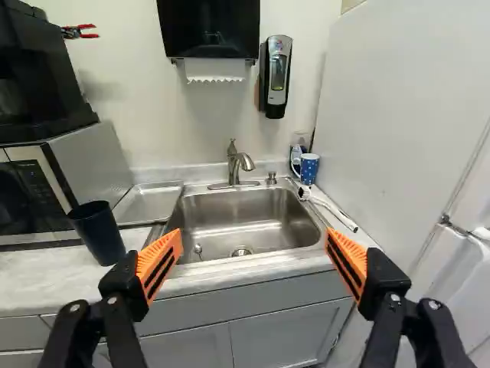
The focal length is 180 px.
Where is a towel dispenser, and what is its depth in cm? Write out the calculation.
Pixel: (208, 28)
Edges: (161, 29), (259, 29)
Apparent size = 259 - 161 = 98 px
True size ≈ 26.8 cm
Distance from the camera = focal length * true size / apparent size = 180 * 26.8 / 98 = 49.2 cm
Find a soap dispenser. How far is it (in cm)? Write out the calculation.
Pixel: (276, 76)
Edges: (259, 75), (289, 77)
Apparent size = sqrt((289 - 259)^2 + (77 - 75)^2) = 30 px
True size ≈ 11.8 cm
Distance from the camera = focal length * true size / apparent size = 180 * 11.8 / 30 = 70.8 cm
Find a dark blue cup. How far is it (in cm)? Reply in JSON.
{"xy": [100, 232], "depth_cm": 42.3}
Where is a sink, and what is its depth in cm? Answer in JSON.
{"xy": [245, 223], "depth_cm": 87.0}
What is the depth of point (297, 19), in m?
0.652
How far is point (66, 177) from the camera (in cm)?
45.2
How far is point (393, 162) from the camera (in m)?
0.454
